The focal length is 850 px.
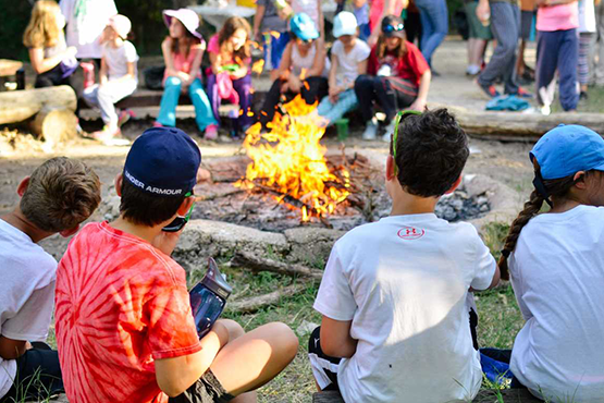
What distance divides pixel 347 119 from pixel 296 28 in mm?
1117

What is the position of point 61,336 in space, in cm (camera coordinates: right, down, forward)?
(-74, 41, 261)

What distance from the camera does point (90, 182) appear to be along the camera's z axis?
2.86m

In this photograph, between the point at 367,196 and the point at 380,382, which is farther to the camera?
the point at 367,196

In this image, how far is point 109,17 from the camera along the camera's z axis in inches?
362

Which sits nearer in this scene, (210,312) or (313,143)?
(210,312)

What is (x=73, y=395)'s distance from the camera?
2.61 meters

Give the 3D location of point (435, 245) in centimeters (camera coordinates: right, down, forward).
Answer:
(42, 14, 263)

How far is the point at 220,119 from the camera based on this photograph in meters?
9.28

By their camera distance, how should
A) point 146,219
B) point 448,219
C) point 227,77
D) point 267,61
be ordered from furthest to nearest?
point 267,61
point 227,77
point 448,219
point 146,219

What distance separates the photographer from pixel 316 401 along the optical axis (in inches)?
110

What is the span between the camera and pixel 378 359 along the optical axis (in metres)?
2.62

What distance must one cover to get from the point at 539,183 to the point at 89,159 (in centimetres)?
582

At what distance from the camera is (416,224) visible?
8.73 ft

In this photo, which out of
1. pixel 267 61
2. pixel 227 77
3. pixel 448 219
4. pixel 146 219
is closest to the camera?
pixel 146 219

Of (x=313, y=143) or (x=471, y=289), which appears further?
(x=313, y=143)

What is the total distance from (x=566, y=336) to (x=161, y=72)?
8.00m

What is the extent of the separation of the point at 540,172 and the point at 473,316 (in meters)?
0.55

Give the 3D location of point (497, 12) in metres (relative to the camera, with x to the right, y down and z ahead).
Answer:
(2.37, -2.29, 10.24)

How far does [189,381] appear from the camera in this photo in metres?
2.44

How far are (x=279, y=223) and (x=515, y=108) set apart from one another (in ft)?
15.5

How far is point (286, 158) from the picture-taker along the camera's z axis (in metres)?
6.21

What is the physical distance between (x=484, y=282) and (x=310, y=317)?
1.87 meters
